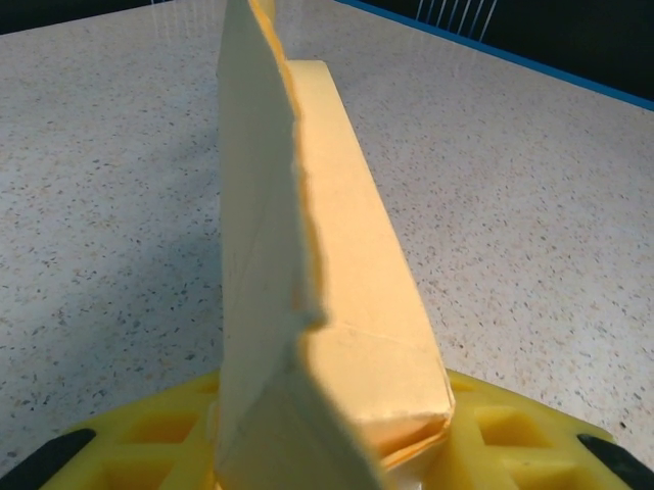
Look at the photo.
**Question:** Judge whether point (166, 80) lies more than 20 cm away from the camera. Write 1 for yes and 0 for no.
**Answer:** 1

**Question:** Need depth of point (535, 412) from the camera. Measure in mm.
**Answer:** 68

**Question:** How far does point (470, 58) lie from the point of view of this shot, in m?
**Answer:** 0.530

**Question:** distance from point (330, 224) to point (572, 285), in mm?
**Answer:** 238

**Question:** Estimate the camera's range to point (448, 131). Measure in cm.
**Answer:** 38.6

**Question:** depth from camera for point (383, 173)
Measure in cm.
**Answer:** 32.4

